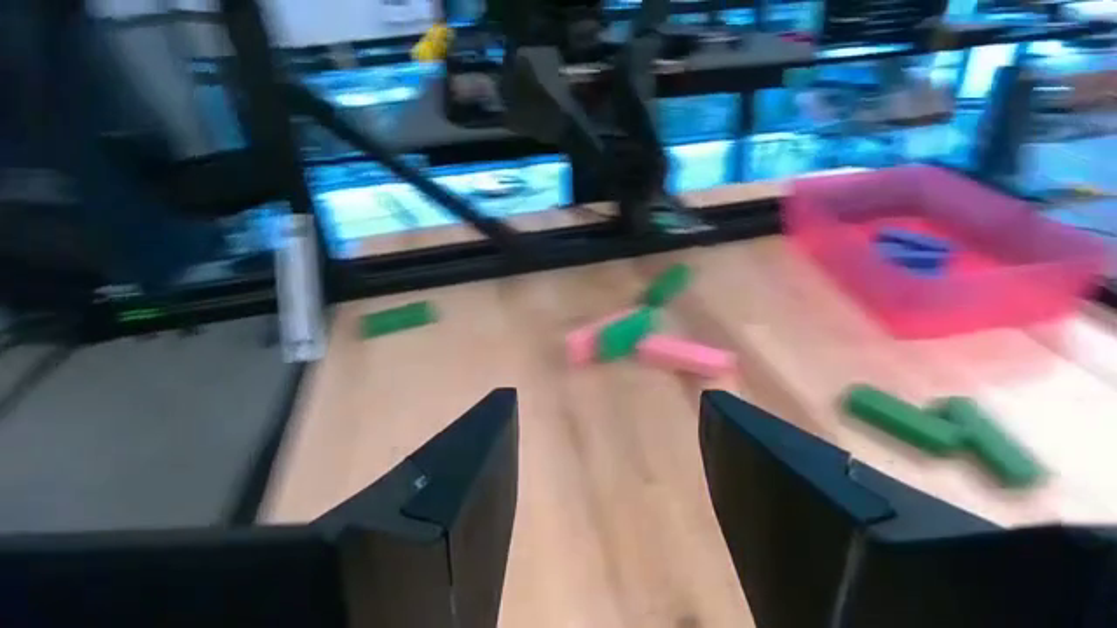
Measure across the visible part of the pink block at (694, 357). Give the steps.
Physical span ≈ 8.1 cm
Opposite edges: (639, 346), (735, 366)
Apparent span = √((735 − 639)² + (366 − 346)²) = 98 px
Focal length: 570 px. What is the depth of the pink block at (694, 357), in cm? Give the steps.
Distance = focal length × physical span ÷ apparent span = 570 × 8.1 ÷ 98 = 47.1 cm
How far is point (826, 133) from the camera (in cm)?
336.0
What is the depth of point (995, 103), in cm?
290.3
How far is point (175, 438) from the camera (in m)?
0.47
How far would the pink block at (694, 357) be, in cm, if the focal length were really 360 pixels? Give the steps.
Distance = focal length × physical span ÷ apparent span = 360 × 8.1 ÷ 98 = 29.8 cm
